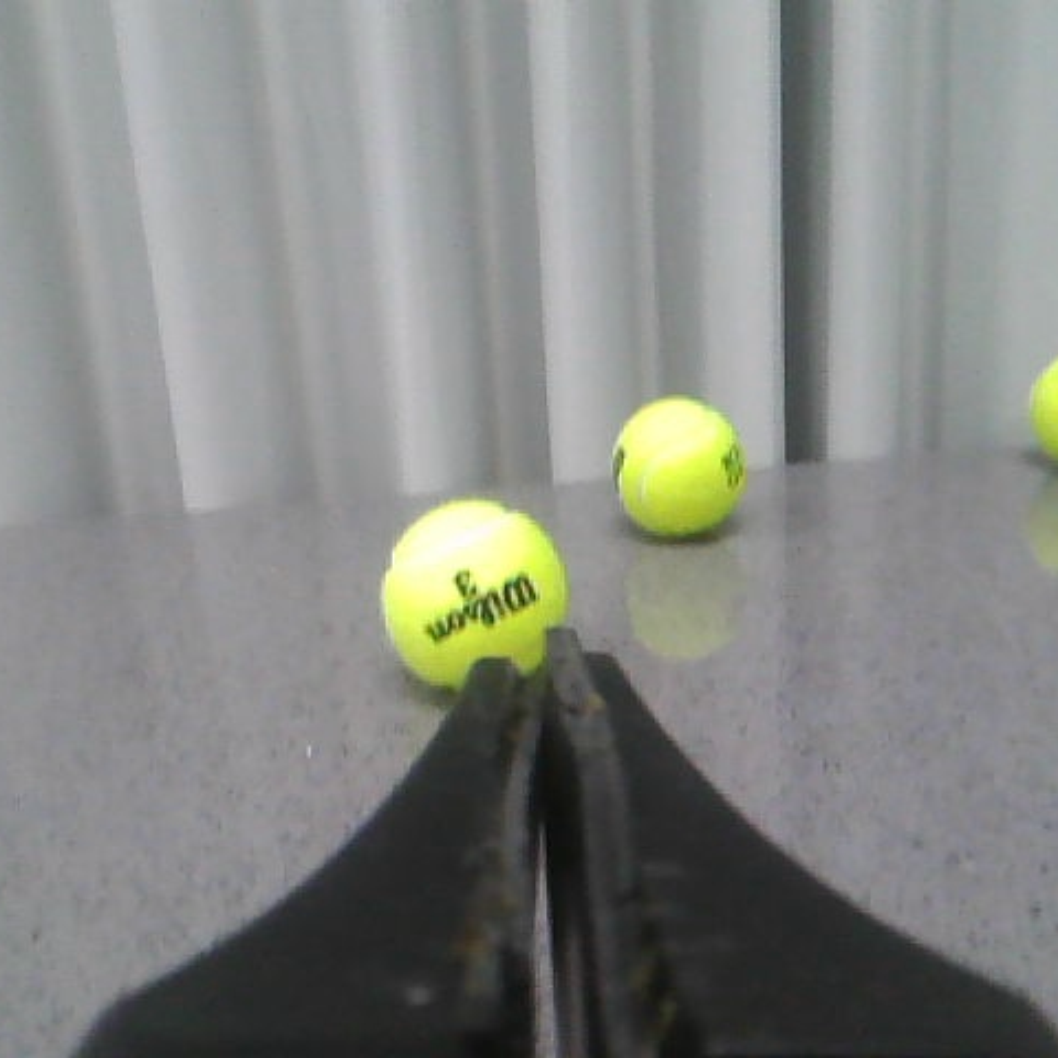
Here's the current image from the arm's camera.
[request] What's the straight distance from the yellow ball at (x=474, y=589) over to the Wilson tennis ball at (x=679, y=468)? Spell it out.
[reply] one hundred eighty-three millimetres
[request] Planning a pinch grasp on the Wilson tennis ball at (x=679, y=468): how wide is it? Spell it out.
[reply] sixty-five millimetres
